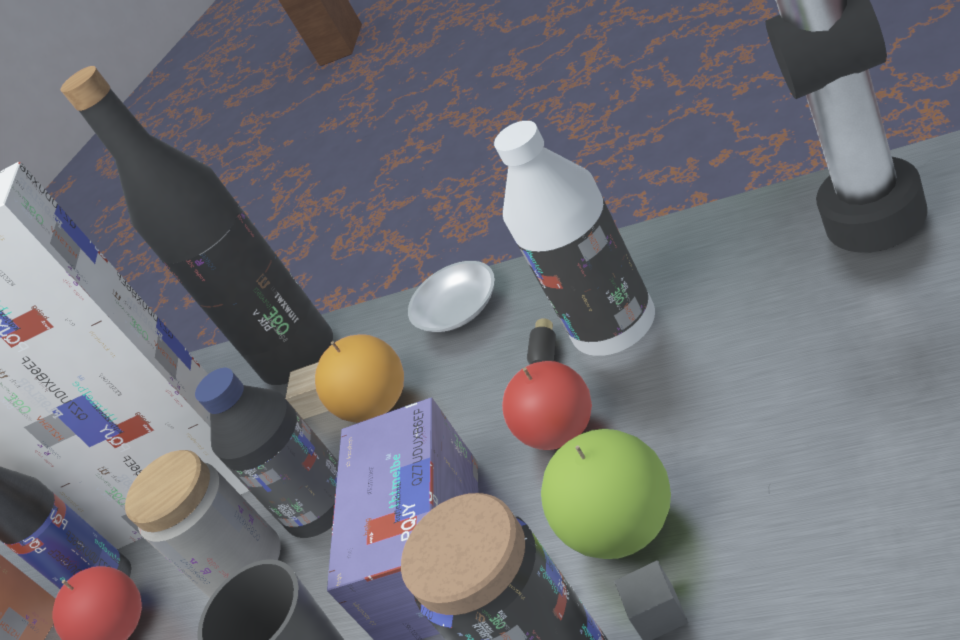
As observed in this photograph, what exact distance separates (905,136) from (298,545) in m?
1.741

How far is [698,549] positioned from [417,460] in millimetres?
183

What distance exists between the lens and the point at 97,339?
0.771 metres

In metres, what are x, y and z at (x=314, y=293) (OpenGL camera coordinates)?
(-0.402, 0.064, -2.701)

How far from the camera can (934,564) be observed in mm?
591

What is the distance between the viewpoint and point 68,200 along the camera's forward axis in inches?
148.83

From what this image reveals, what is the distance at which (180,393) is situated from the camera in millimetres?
812

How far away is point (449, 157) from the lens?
2872mm

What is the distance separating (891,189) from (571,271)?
0.222 m

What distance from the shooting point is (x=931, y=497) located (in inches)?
24.36

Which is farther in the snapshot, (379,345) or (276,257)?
(276,257)

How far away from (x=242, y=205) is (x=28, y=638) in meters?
2.432

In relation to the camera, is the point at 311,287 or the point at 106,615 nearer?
the point at 106,615

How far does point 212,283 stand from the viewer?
885 millimetres

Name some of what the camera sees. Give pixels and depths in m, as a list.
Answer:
- block (650,601): 0.618 m

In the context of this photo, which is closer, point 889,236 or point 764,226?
point 889,236

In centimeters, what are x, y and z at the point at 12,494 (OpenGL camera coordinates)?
(-33.4, -12.5, -79.4)

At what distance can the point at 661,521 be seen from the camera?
0.655m
